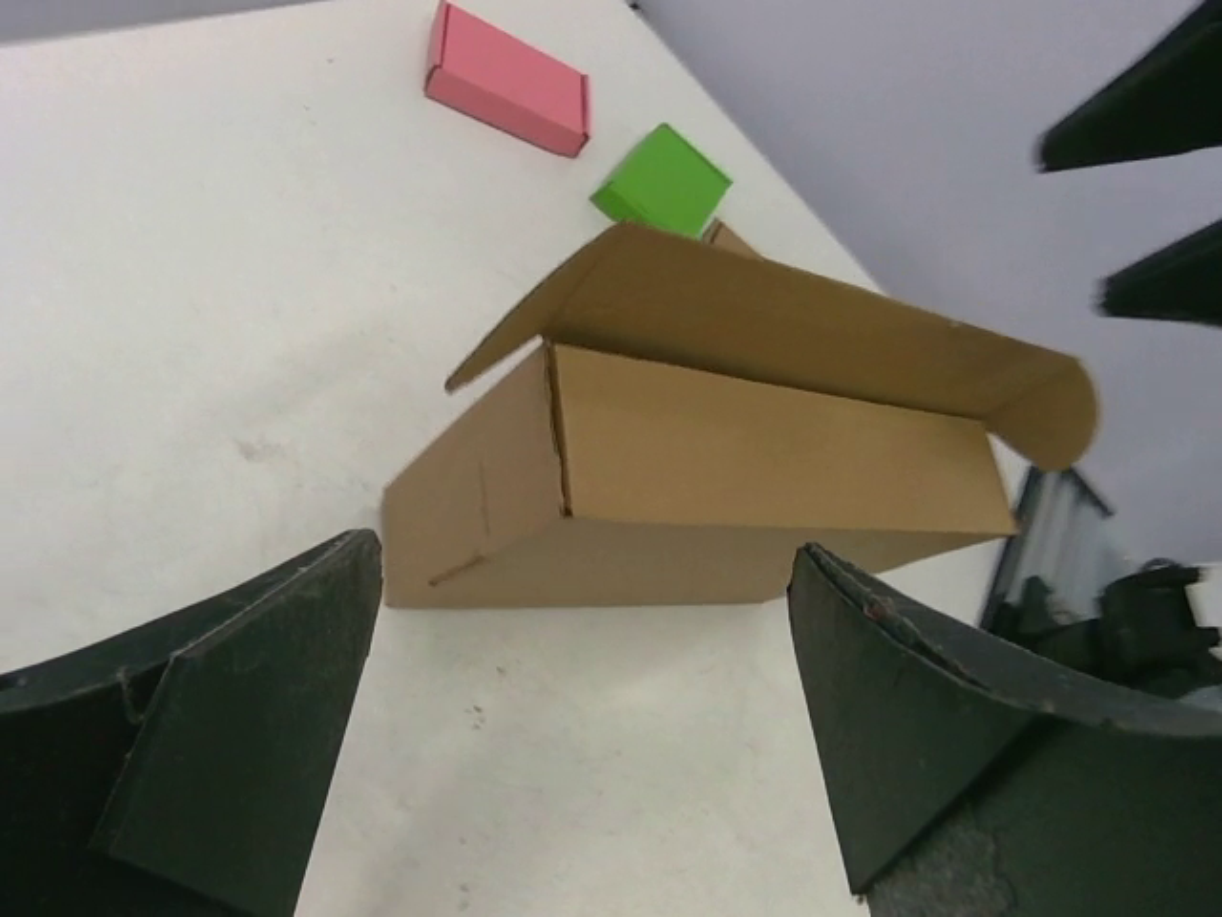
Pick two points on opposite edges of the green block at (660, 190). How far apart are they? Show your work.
Actual size ≈ 8.4 cm
Edges: (625, 159), (703, 227)
Size in pixels = √((703 - 625)² + (227 - 159)²) = 103 px
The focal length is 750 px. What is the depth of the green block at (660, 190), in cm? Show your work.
Depth = focal length × actual size / size in pixels = 750 × 8.4 / 103 = 61.2 cm
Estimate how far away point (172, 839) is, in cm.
8.1
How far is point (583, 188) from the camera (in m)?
0.602
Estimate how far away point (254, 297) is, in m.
0.410
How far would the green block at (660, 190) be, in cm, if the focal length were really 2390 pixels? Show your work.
Depth = focal length × actual size / size in pixels = 2390 × 8.4 / 103 = 194.9 cm
